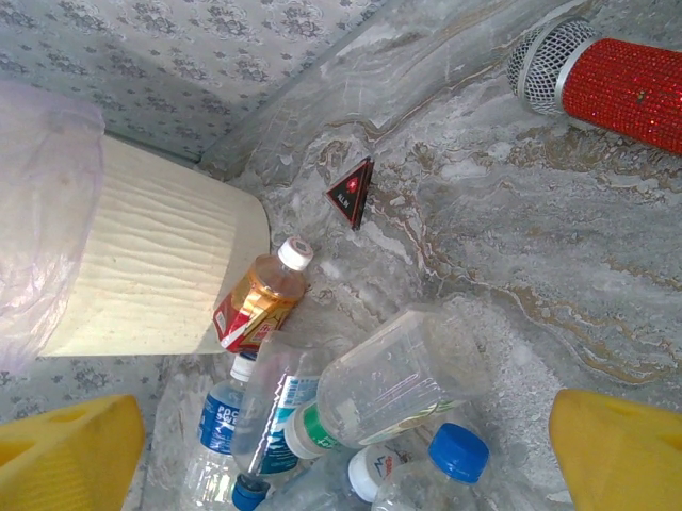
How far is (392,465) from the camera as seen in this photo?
10.82 inches

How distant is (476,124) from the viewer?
301 millimetres

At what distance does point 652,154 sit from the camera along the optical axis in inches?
8.35

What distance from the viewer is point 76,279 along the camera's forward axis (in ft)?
1.141

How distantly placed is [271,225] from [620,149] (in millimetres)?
369

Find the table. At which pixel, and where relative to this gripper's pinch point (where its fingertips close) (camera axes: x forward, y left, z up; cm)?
(512, 213), offset (17.3, -10.8, 6.3)

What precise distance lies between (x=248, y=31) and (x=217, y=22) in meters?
0.036

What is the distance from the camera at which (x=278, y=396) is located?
33.8 centimetres

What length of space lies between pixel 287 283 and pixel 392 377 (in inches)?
7.15

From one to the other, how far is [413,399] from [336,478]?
0.093 meters

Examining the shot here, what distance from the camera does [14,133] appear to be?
0.338 m

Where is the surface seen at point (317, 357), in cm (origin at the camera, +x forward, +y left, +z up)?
(36.0, 2.2, -8.8)

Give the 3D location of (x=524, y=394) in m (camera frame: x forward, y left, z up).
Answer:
(0.238, -0.105, -0.080)

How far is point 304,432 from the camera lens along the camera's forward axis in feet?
1.006

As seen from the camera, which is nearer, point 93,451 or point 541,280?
point 93,451

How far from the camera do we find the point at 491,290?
267 millimetres

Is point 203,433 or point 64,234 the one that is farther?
point 203,433

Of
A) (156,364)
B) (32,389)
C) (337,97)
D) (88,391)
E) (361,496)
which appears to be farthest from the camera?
(156,364)
